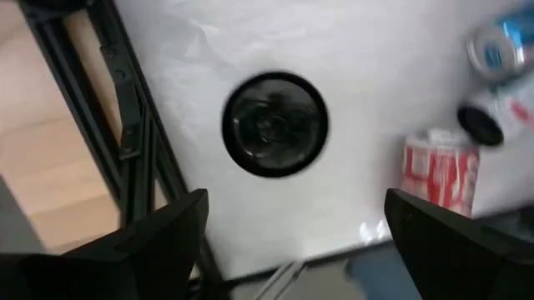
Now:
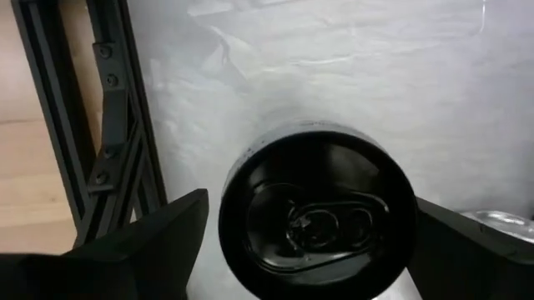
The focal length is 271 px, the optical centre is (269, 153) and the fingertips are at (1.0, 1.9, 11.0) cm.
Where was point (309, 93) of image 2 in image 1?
[277, 61]
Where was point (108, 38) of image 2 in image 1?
[111, 41]
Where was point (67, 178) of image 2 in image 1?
[99, 158]
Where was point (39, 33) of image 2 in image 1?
[55, 46]
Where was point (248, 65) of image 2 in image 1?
[223, 45]
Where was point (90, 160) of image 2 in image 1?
[113, 146]
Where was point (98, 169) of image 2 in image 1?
[124, 142]
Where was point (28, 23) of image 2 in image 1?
[45, 39]
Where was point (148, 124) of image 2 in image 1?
[153, 106]
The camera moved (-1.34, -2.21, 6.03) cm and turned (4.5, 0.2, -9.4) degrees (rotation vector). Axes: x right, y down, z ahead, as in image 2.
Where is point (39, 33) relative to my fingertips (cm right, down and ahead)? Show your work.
Match in image 1: (55, 46)
Lens distortion: small
Corrected for the turn = (55, 46) rotated by (-4.5, -0.2, 9.4) degrees = (78, 37)
Shift in x = 78 - 39 = 39 px
Pixels from centre = 78 - 269 = -191 px
Depth = (focal length * move right - pixels from centre * move ahead) / shift = (271 * (-1.34) - (-191) * 6.03) / 39 = (-363.14 - (-1151.73)) / 39 = 788.59 / 39 = 20.2 cm
Right of the camera ~ -17.4 cm
Down from the camera ~ -9.0 cm
Offset = (right, down, depth) - fingertips = (-17.4, -9.0, 20.2) - (1.0, 1.9, 11.0) = (-18.4, -10.9, 9.2) cm
Would the fingertips close on that exact spot? no
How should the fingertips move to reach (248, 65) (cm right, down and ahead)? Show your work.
Match in image 1: (223, 45)
Lens distortion: small
Corrected for the turn = (223, 45) rotated by (-4.5, -0.2, 9.4) degrees = (239, 63)
Shift in x = 239 - 248 = -9 px, too small to triangulate
Depth by eye ~ 21.6 cm
Right of the camera = (x - centre x) * depth / focal length = (248 - 269) * 21.6 / 271 = -1.7 cm
Down from the camera = (y - centre y) * depth / focal length = (65 - 153) * 21.6 / 271 = -7.0 cm
Offset = (right, down, depth) - fingertips = (-1.7, -7.0, 21.6) - (1.0, 1.9, 11.0) = (-2.7, -8.9, 10.6) cm
Would the fingertips close on that exact spot? no
